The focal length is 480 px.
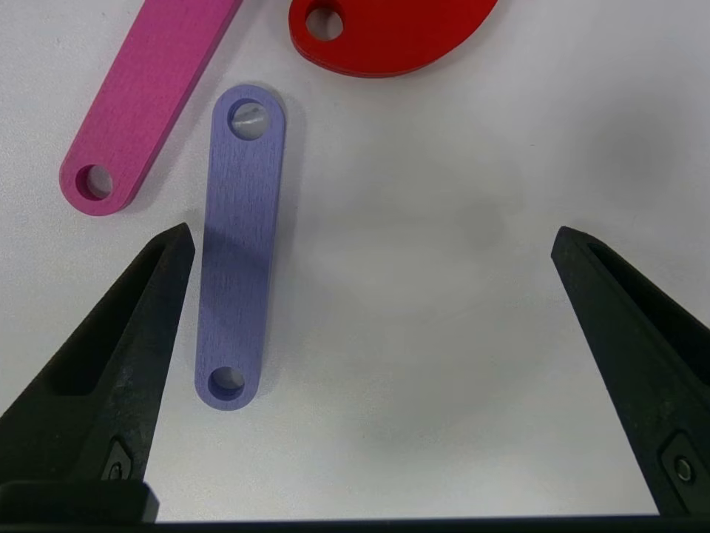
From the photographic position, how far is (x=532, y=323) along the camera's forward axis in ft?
0.471

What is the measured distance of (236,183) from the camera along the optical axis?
0.123m

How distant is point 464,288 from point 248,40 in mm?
89

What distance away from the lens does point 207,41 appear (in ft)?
0.376

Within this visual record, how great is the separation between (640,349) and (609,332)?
0.011 metres

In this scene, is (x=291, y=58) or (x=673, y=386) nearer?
(x=673, y=386)

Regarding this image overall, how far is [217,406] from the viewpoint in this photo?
13.5 centimetres

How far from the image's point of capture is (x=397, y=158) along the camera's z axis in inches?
5.14

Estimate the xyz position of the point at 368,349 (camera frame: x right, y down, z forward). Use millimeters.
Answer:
(4, 24, 140)

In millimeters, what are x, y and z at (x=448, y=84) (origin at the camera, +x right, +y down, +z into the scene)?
(25, -49, 128)

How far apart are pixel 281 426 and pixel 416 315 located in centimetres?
5.2

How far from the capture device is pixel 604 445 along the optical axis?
15.4 cm

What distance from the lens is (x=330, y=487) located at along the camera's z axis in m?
0.148

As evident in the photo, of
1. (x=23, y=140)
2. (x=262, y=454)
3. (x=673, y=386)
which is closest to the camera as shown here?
(x=673, y=386)

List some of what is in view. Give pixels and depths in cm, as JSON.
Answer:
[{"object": "pink holed strip", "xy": [128, 126], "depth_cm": 11.7}]

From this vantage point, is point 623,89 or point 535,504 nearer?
point 623,89

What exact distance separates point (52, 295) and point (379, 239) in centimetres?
9.2

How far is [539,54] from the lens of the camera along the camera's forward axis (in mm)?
129
